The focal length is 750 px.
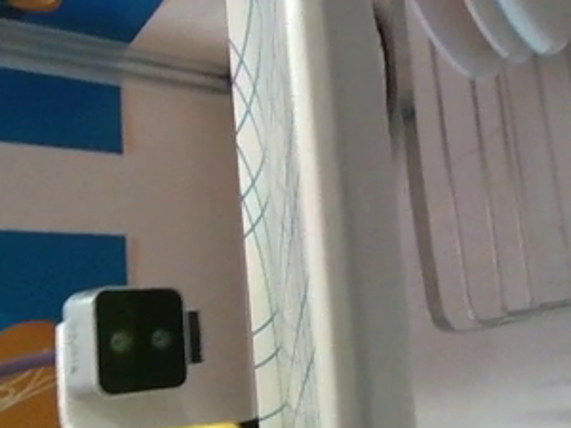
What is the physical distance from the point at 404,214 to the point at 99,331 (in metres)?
0.440

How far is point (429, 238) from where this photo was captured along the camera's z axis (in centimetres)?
65.7

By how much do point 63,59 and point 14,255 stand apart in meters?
0.258

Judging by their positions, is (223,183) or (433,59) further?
(223,183)

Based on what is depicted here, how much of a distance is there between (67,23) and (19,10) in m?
0.058

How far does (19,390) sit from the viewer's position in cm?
86.4

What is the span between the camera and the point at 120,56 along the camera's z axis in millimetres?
1018

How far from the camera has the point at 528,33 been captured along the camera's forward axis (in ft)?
1.376

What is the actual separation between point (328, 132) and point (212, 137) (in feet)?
3.386

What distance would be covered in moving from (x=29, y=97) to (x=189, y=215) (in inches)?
9.59

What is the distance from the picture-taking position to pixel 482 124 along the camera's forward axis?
610mm

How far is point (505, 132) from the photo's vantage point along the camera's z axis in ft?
1.925

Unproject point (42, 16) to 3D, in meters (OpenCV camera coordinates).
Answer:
(-0.288, -0.238, 0.942)

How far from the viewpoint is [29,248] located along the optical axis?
36.04 inches

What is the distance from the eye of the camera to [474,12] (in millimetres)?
436

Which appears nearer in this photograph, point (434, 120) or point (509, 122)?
point (509, 122)

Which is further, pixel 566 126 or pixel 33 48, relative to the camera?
pixel 33 48

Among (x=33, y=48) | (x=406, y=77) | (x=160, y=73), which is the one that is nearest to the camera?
(x=406, y=77)

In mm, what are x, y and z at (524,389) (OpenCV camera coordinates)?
(183, 134, 554)

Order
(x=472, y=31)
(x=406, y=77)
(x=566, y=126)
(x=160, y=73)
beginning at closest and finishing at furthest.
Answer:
(x=472, y=31)
(x=566, y=126)
(x=406, y=77)
(x=160, y=73)

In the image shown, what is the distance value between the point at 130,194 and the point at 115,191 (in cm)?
2.0

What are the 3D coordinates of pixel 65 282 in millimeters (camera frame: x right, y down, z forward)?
(-257, 81, 925)

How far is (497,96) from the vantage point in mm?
596
